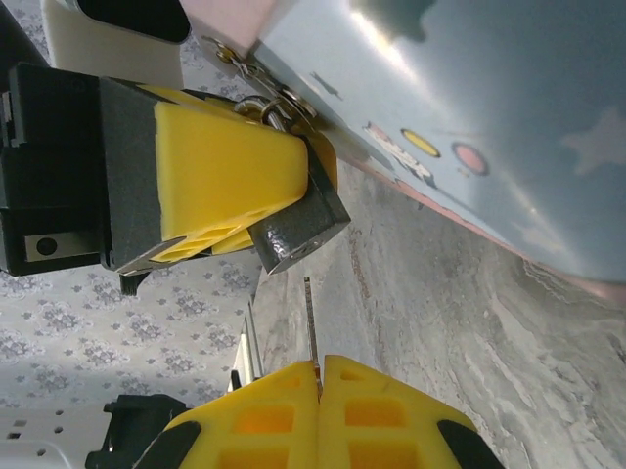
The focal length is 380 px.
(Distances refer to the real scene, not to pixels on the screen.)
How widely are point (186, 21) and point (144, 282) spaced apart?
550 mm

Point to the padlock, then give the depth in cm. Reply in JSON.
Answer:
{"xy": [301, 230], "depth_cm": 10.2}

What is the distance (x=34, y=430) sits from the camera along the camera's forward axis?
311 millimetres

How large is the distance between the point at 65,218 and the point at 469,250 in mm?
154

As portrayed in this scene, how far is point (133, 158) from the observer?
102mm

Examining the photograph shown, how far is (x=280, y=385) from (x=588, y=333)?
0.288 feet

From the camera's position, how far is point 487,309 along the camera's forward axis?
0.468 feet

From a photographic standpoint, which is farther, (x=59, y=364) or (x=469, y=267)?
(x=59, y=364)

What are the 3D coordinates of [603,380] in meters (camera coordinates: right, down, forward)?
(0.076, 0.038, 0.099)

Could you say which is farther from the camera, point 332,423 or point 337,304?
point 337,304

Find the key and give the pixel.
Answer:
(309, 317)

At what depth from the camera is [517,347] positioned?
0.126 m

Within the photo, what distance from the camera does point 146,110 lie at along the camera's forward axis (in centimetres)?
9.6

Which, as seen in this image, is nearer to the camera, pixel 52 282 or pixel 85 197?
pixel 85 197

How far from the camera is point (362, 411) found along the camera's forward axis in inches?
2.82

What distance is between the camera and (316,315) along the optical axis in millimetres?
324

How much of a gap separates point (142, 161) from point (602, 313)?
0.130 metres

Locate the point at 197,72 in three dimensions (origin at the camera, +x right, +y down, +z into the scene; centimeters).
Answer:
(-17.2, -23.9, 55.9)

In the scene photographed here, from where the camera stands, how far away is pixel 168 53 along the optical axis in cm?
14.7
